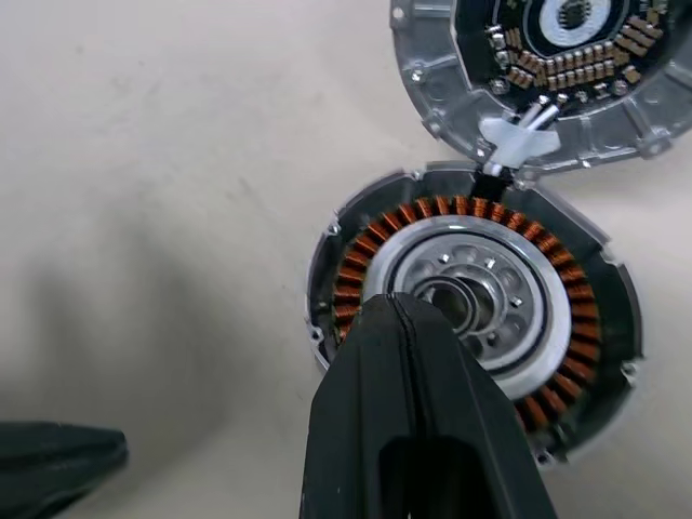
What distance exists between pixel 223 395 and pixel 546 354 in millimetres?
98

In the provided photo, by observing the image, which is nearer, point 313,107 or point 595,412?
point 595,412

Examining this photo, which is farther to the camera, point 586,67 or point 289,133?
point 289,133

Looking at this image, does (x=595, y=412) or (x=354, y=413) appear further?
(x=595, y=412)

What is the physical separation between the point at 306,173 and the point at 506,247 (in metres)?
0.09

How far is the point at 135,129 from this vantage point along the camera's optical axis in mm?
191

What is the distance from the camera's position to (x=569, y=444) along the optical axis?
0.10m

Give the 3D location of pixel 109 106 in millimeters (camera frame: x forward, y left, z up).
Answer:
(198, 108, 72)

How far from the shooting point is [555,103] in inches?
4.93

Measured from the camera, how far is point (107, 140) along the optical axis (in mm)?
188

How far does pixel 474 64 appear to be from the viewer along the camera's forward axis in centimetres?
12.2

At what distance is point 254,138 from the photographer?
0.616 ft

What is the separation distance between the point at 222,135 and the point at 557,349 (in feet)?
0.51

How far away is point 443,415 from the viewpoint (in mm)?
61

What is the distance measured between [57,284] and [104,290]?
0.059 ft

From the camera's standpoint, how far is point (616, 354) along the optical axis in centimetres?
11.6

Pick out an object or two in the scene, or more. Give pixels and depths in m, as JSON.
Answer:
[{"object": "motor housing", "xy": [471, 307], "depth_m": 0.124}]

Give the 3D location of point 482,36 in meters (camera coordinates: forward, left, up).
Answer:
(0.118, -0.040, 0.062)
